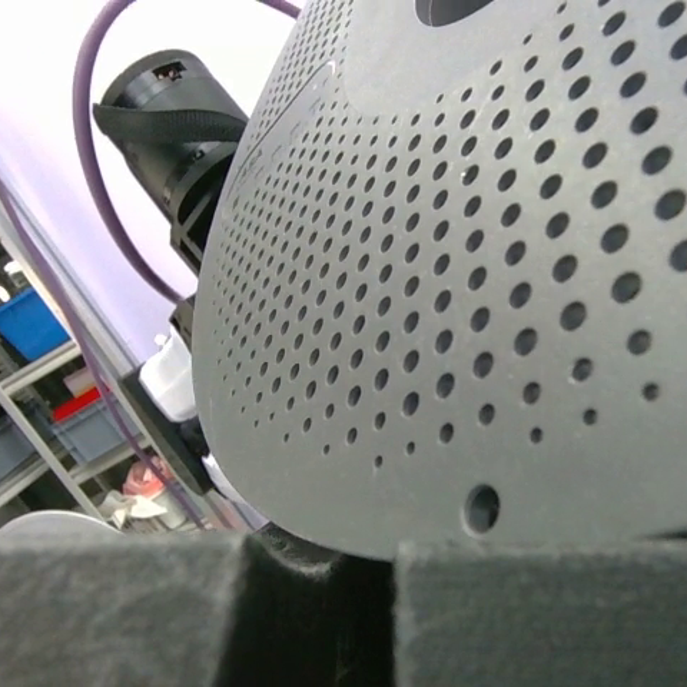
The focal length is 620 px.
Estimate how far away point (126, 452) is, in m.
2.13
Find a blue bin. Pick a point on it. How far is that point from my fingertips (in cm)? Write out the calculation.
Where the fingertips would meet: pixel (409, 426), depth: about 14.9 cm
Blue bin: pixel (20, 321), depth: about 201.4 cm
Forward = object depth - fingertip depth = 201.4 - 14.9 = 186.5 cm
Right of the fingertips: about -133.9 cm
Down from the fingertips: about -10.5 cm
Distance = sqrt(forward^2 + right^2 + down^2) = sqrt(186.5^2 + (-133.9)^2 + (-10.5)^2) = 229.8 cm
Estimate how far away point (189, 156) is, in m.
0.26
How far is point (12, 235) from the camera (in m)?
0.61
